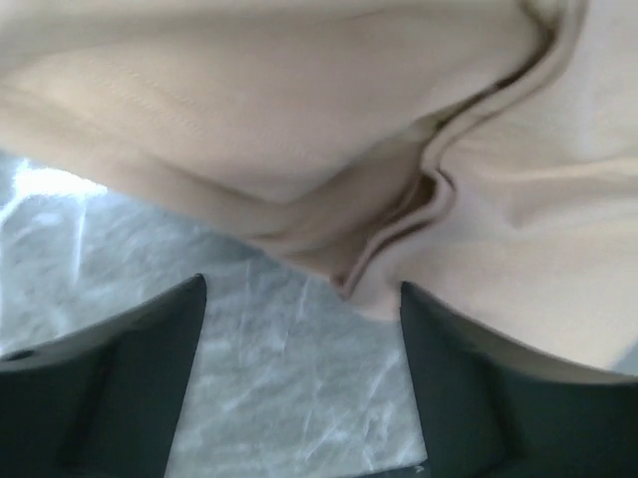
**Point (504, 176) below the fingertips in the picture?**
No.

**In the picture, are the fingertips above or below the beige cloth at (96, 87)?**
Below.

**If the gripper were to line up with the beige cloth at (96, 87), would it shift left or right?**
Left.

